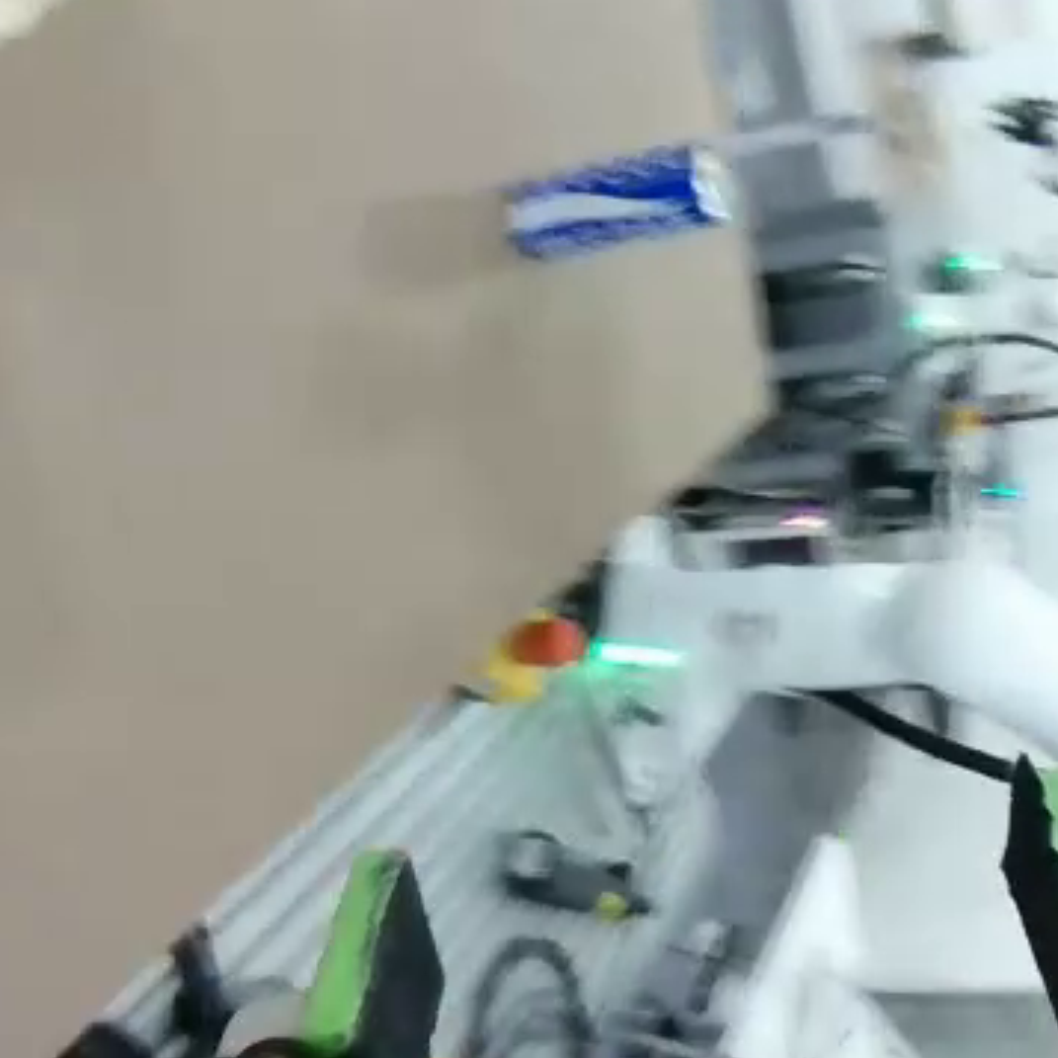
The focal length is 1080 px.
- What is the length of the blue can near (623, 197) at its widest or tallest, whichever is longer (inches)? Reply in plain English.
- The estimated length of the blue can near (623, 197) is 5.6 in.
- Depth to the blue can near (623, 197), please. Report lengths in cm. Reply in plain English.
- The depth of the blue can near (623, 197) is 62.3 cm.
